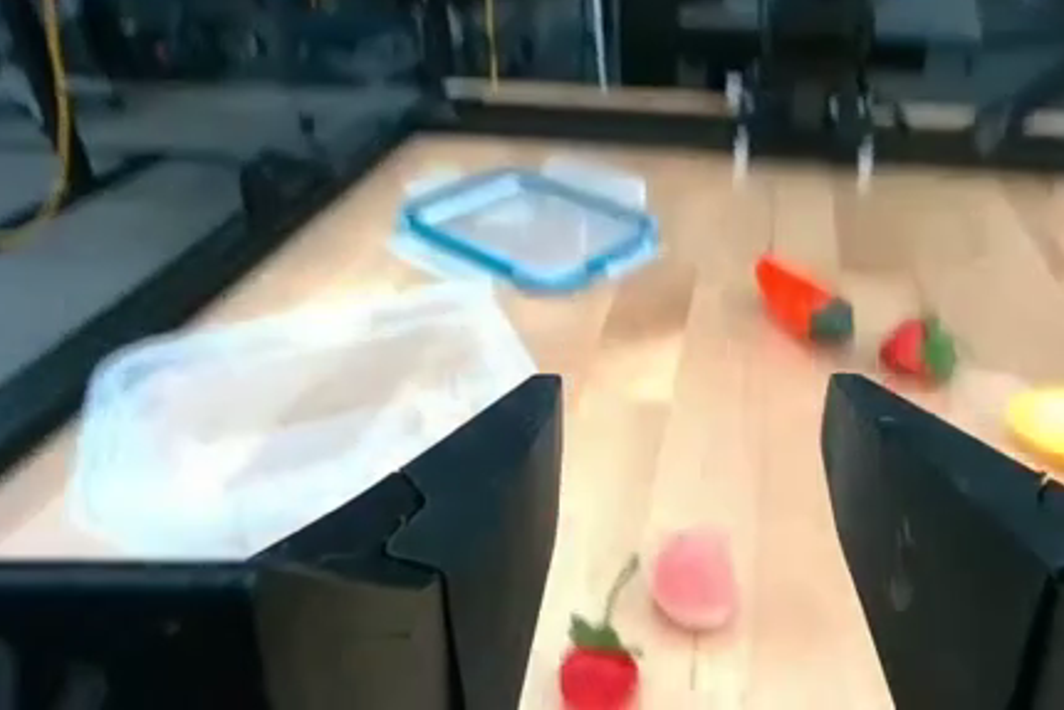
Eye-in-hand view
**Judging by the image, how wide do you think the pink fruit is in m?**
0.030 meters.

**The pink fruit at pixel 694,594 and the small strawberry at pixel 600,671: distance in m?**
0.044 meters.

